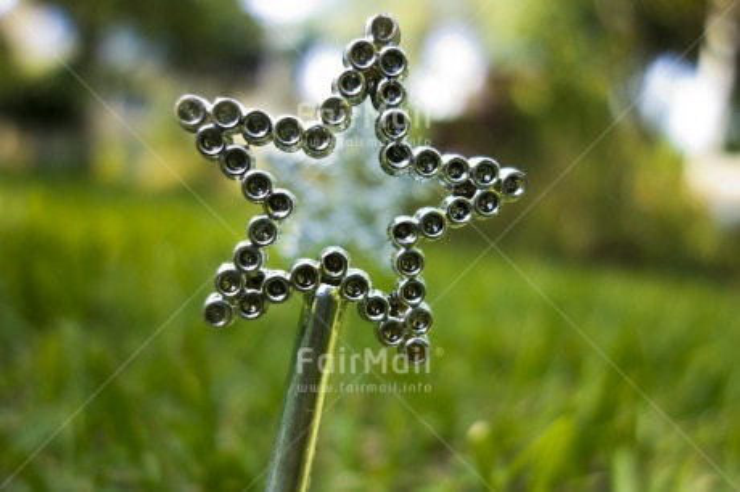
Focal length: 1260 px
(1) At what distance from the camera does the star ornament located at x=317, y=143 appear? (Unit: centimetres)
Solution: Roughly 28.4 centimetres.
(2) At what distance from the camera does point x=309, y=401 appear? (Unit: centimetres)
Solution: Roughly 28.5 centimetres.
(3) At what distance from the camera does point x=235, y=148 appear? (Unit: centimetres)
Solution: Roughly 28.1 centimetres.
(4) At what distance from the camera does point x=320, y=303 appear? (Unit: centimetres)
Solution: Roughly 28.5 centimetres.
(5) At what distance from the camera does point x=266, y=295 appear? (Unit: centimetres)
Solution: Roughly 28.7 centimetres.
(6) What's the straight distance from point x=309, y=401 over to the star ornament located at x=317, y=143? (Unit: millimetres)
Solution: roughly 58 millimetres
